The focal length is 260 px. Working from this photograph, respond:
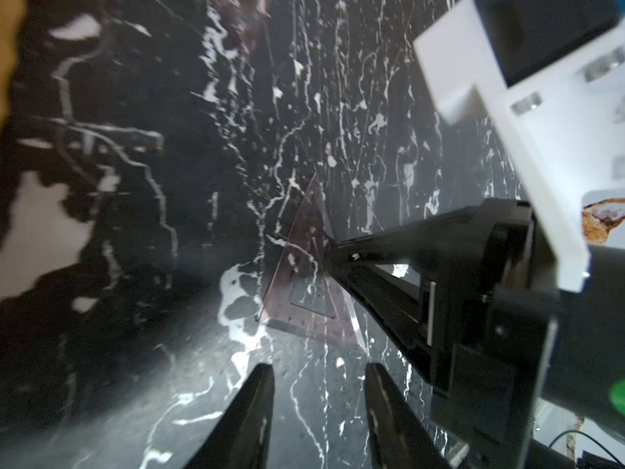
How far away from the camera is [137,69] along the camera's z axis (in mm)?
108

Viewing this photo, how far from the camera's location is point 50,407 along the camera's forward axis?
98 millimetres

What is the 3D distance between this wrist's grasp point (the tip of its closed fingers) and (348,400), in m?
0.100

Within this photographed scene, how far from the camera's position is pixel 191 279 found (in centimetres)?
12.2

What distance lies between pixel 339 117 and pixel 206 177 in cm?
9.2

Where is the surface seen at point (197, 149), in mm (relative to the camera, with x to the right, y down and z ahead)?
(-52, -36, 121)

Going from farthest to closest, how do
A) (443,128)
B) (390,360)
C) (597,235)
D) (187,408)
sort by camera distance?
(597,235), (443,128), (390,360), (187,408)

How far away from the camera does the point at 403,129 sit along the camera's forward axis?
0.666ft

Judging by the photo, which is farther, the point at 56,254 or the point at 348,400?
the point at 348,400

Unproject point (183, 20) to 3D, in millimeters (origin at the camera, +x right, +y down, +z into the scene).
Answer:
(-57, -89, 116)

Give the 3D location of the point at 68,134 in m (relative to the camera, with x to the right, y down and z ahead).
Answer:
(-0.088, -0.034, 0.097)

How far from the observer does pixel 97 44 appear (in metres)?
0.101

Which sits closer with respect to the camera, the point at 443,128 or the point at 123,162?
the point at 123,162

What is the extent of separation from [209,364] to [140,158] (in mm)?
91

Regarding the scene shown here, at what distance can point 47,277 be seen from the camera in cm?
9.6

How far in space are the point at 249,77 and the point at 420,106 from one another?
0.149 m

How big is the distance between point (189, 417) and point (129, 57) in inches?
5.76

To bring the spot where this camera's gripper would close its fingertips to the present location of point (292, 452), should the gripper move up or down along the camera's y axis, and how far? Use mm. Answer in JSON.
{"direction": "down", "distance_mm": 69}

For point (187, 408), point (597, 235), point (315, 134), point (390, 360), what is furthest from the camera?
point (597, 235)

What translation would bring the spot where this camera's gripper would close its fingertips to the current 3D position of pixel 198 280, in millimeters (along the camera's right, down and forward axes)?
(-56, -29, 27)

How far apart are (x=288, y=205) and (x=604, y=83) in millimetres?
127

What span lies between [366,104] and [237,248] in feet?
0.419

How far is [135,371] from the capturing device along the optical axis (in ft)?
0.364

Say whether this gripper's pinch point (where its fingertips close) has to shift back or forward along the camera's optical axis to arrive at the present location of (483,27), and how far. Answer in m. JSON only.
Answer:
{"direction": "back", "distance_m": 0.020}

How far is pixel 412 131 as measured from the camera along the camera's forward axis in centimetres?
20.9

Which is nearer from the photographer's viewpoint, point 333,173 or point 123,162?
point 123,162

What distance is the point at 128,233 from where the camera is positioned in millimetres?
108
